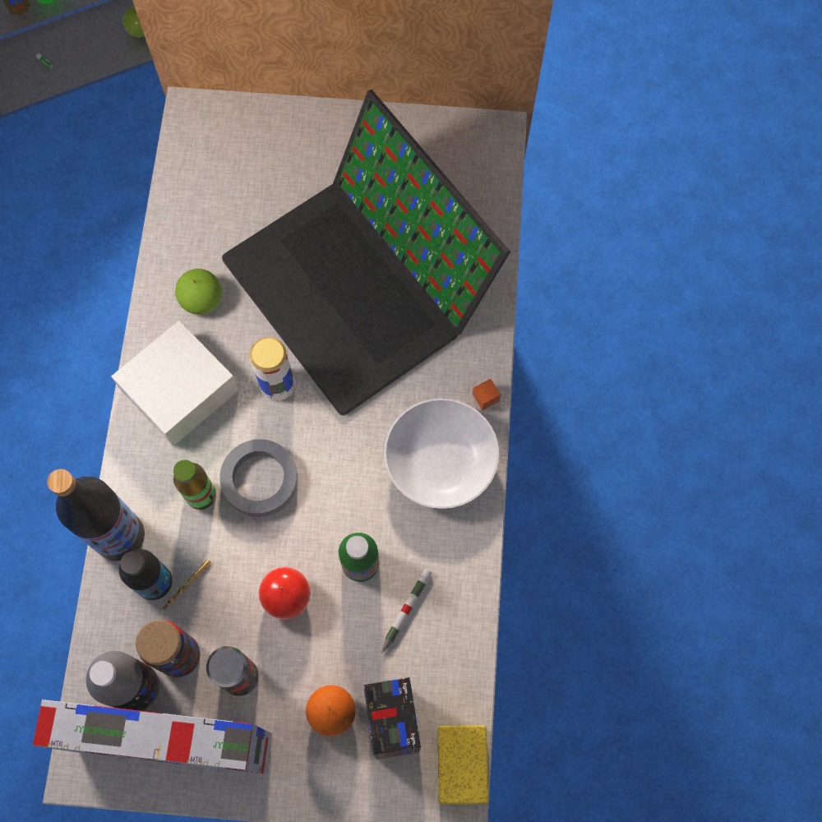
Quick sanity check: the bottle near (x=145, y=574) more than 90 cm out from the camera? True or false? True
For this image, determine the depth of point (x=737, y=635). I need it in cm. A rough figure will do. 248 cm or so.
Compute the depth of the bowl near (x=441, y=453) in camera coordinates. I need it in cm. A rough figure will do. About 171 cm from the camera.
